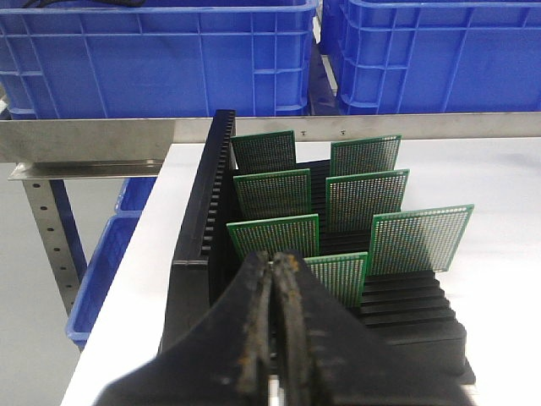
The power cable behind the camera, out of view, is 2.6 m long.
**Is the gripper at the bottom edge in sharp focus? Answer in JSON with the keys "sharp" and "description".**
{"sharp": false, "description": "The dark shape at the bottom edge looks blurry."}

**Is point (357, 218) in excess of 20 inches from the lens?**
no

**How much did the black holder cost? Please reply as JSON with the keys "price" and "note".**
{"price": null, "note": "The photo can't show what it cost."}

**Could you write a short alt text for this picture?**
A black slotted rack holding green mesh-patterned panels sits on a white surface, with blue plastic bins behind it.

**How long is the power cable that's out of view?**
The power cable is 2.6 m long.

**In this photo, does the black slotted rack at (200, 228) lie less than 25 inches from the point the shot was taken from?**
yes

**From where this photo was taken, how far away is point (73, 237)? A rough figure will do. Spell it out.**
thirty-four inches

